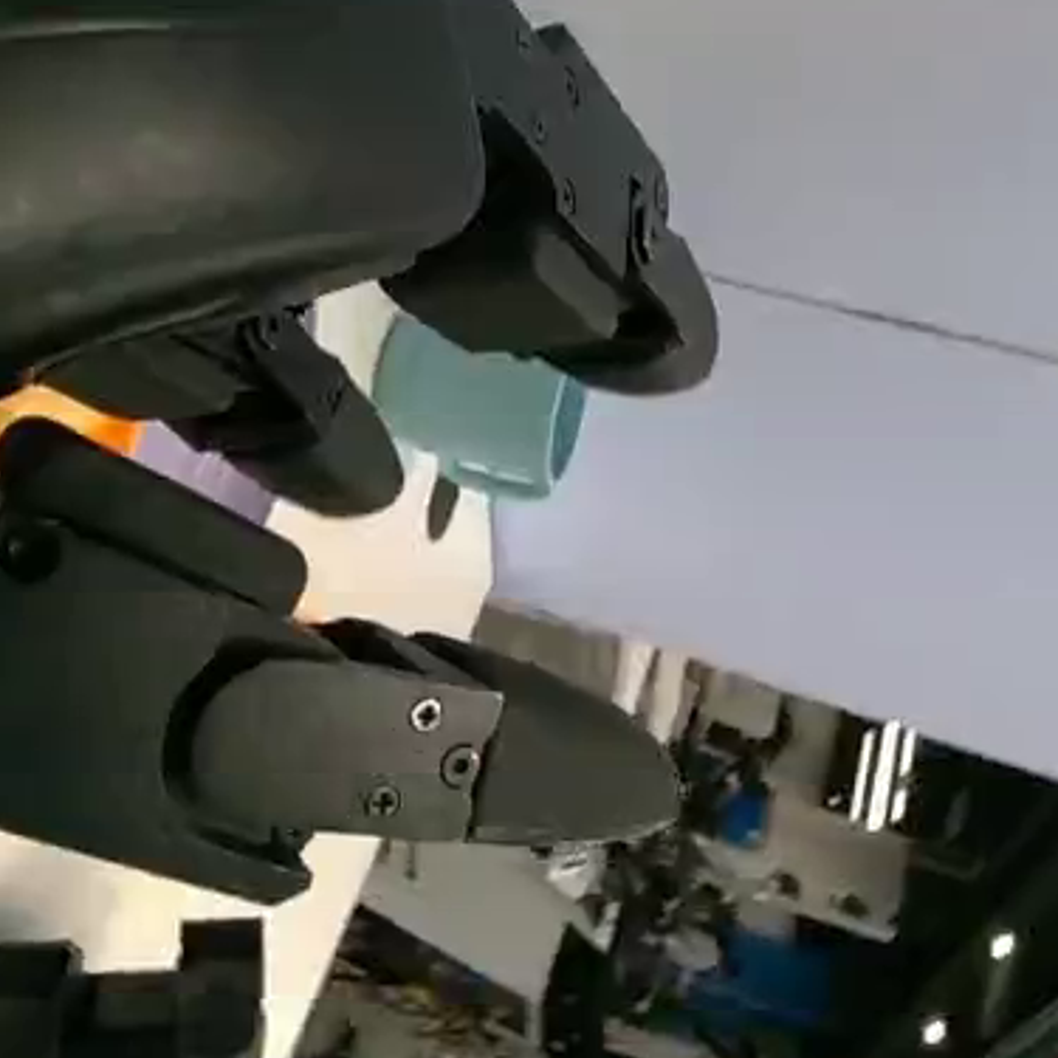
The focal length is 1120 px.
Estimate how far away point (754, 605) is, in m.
0.800
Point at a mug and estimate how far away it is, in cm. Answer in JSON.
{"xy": [500, 418], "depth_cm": 53.3}
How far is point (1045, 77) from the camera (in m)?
0.456
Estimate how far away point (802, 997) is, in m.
4.420
